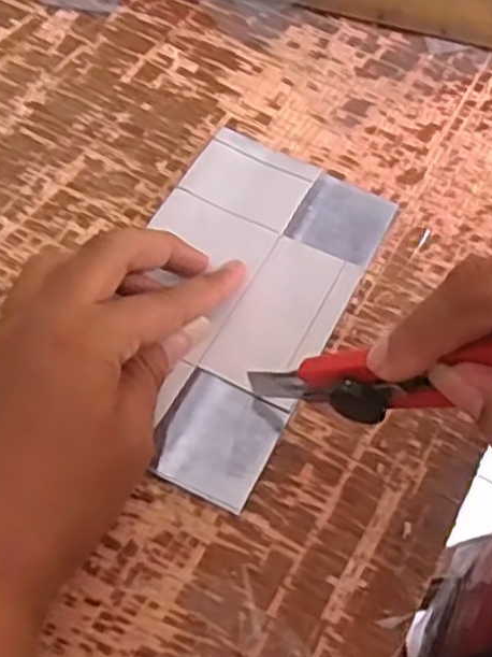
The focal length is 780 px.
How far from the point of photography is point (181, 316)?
12.72 inches

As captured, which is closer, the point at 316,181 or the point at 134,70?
the point at 316,181

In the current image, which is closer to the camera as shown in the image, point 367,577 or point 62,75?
point 367,577

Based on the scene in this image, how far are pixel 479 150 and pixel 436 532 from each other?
0.21 meters

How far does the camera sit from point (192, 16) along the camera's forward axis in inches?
18.23

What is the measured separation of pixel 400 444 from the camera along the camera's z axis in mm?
334

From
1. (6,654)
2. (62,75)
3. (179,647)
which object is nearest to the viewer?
(6,654)

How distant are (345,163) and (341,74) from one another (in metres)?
0.07

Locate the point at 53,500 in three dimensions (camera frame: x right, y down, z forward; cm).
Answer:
(-6.2, 5.5, 26.8)

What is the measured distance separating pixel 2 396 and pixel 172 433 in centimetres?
8.2

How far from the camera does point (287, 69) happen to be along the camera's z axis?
440 millimetres

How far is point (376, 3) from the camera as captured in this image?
45.6 centimetres

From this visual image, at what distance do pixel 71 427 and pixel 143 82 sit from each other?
23.6cm

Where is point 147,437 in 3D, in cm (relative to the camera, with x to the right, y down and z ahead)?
(-3.6, 4.0, 30.1)

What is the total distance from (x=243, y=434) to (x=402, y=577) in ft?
0.28

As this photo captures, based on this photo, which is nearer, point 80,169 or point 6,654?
point 6,654

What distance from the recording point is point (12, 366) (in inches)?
11.25

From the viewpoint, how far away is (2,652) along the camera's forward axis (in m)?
0.25

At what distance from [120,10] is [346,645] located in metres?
0.37

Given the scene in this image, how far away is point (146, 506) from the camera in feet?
1.07

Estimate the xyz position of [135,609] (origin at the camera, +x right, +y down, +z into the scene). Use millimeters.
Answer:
(-40, 104, 309)

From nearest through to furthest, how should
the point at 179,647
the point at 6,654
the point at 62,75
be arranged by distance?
the point at 6,654
the point at 179,647
the point at 62,75

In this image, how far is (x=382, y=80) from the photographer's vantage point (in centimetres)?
43.3
